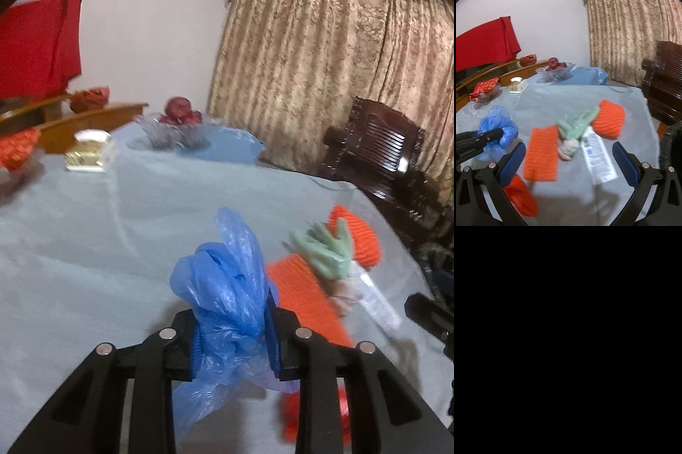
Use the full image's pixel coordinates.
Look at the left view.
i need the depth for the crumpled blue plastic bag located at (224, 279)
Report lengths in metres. 0.091 m.
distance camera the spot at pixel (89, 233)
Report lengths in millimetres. 247 mm.
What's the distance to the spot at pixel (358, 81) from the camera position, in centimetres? 130.3 cm.
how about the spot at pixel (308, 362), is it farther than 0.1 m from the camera No.
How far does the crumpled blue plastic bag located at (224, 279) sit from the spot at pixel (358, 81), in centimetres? 214.0 cm.
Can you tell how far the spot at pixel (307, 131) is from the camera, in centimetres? 185.3 cm.
